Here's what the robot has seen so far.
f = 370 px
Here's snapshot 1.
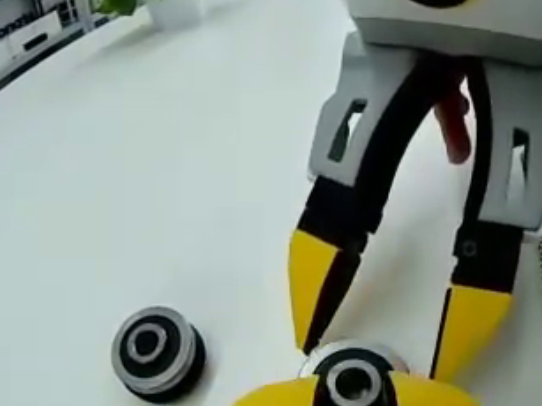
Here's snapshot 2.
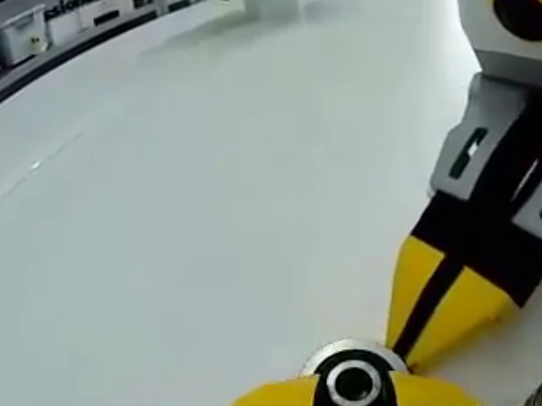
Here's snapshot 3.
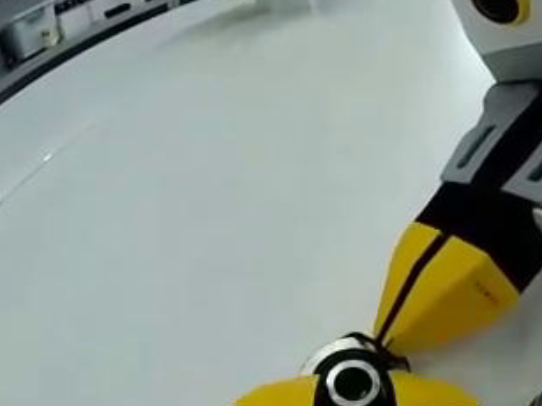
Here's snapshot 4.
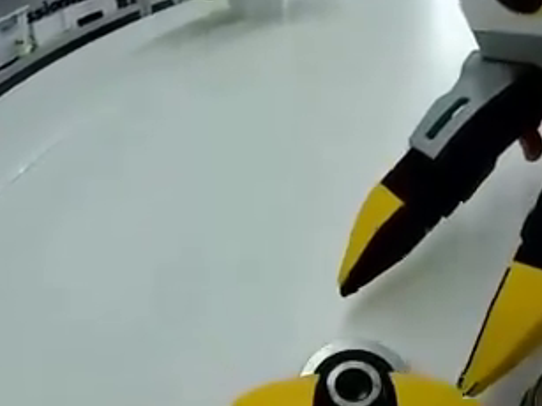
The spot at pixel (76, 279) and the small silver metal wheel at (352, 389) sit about 185 millimeters from each other.
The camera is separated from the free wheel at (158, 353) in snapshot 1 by 143 millimeters.
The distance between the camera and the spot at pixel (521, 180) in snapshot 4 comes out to 207 millimeters.
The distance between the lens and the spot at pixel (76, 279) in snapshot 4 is 217 millimeters.
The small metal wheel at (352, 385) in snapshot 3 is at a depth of 119 millimeters.
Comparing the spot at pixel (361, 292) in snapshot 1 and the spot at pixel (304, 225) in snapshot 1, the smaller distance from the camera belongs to the spot at pixel (304, 225) in snapshot 1.
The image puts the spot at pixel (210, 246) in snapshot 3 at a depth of 218 millimeters.
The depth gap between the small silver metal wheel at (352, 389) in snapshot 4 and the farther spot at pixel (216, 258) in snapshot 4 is 90 millimeters.
